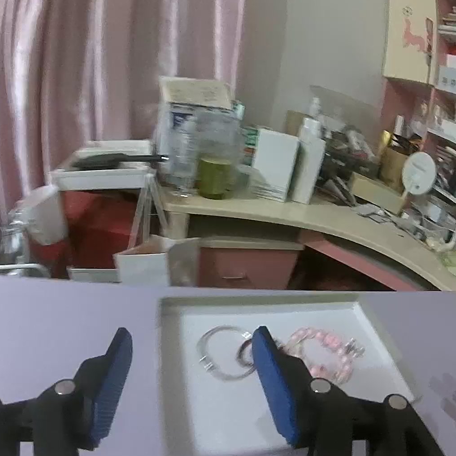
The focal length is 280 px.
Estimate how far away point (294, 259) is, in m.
0.764
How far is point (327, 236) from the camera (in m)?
0.691
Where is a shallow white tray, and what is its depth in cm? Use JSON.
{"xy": [212, 418], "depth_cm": 22.7}
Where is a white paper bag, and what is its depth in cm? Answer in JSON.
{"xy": [160, 260], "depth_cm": 57.4}
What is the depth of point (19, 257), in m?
0.656
